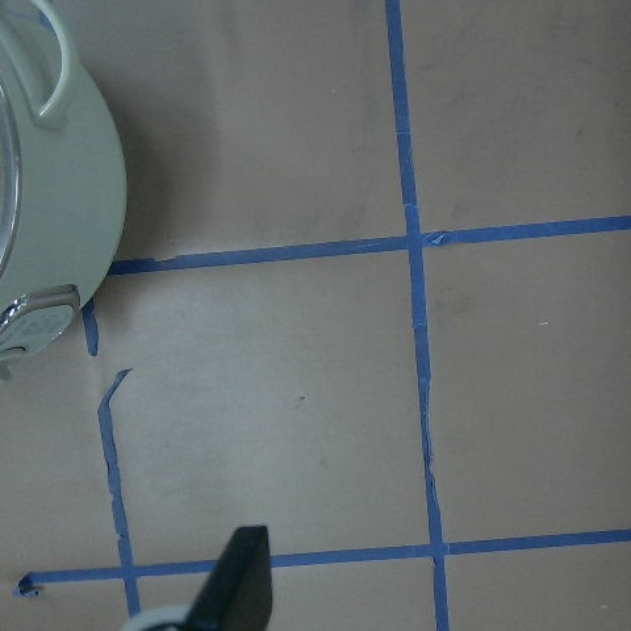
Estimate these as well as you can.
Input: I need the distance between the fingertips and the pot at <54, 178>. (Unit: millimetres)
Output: Approximately 303 mm
